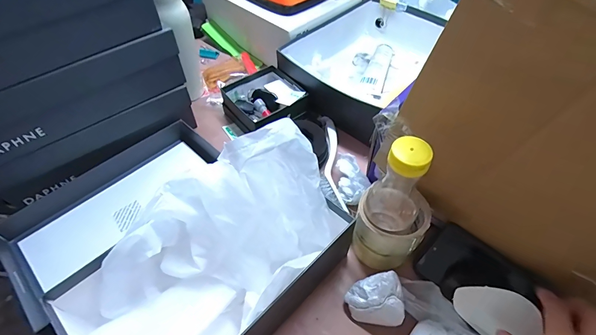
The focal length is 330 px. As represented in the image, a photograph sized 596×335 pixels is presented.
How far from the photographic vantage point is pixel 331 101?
612 mm

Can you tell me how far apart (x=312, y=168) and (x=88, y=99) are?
0.329 metres

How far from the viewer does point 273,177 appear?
35.9 centimetres

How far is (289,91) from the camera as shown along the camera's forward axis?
0.606 metres

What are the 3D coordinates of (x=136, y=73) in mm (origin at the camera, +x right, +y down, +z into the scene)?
(-237, -139, 484)

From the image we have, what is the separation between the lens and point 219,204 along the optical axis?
14.40 inches

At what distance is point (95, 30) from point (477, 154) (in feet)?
1.538

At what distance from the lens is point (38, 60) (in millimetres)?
385

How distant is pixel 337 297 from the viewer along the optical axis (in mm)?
421

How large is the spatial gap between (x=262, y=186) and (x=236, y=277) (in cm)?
11.5

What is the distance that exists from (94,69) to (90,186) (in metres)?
0.181

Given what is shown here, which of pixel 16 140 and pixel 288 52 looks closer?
pixel 16 140

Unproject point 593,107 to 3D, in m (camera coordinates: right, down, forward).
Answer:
(0.217, -0.044, 0.242)

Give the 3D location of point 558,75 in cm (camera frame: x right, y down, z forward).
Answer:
(19.1, -6.8, 24.1)

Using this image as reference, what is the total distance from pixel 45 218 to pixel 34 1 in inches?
11.49

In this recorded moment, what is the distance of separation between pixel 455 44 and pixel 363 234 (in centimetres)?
23.5

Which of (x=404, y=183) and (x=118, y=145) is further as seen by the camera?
(x=118, y=145)

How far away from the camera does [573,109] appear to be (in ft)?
0.819

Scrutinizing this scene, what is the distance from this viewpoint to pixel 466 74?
0.292 m

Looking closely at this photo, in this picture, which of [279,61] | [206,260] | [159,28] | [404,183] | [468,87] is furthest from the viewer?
[279,61]

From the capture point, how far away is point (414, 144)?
31.9 centimetres

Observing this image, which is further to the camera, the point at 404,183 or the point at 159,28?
the point at 159,28

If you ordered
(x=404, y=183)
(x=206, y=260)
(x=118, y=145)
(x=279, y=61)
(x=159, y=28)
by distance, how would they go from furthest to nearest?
(x=279, y=61), (x=118, y=145), (x=159, y=28), (x=206, y=260), (x=404, y=183)
